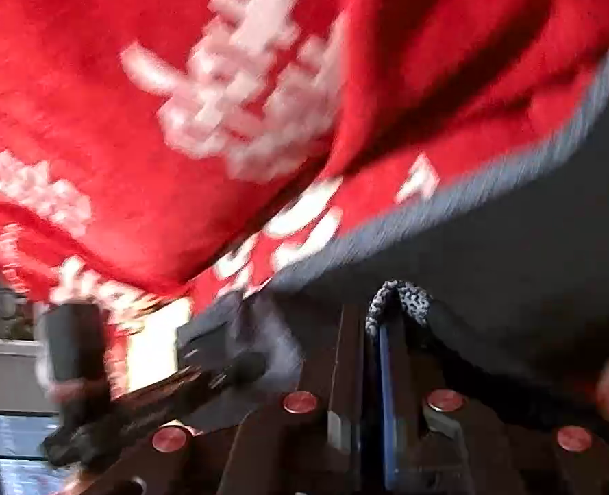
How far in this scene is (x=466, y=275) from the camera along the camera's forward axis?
0.225m

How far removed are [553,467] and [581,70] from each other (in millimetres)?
199

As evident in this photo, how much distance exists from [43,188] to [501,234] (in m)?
0.485

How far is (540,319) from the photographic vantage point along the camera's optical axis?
0.607ft

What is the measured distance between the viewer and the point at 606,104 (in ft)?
0.508

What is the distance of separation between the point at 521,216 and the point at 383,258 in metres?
0.102

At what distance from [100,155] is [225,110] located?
0.470 ft

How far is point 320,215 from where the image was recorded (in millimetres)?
367

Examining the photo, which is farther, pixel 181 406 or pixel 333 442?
pixel 181 406

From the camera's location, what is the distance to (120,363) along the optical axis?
115.2 centimetres

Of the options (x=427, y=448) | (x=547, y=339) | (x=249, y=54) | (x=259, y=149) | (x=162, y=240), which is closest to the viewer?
(x=427, y=448)

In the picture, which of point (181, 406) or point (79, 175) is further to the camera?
point (79, 175)

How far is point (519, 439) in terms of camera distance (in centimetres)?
6.9

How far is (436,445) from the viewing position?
72mm

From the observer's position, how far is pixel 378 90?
0.764 ft

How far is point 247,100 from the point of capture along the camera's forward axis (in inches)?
11.26

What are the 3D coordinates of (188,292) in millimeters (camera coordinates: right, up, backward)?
(-198, -77, -696)

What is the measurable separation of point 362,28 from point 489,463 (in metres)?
0.202

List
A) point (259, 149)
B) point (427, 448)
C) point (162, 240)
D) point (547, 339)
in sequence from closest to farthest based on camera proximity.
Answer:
point (427, 448) < point (547, 339) < point (259, 149) < point (162, 240)

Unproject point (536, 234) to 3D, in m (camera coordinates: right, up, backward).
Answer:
(0.115, 0.005, -0.188)

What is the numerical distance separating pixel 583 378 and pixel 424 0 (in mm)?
201

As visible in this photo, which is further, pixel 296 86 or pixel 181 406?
pixel 296 86

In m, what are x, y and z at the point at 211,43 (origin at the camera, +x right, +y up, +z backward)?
(-0.063, 0.127, -0.242)
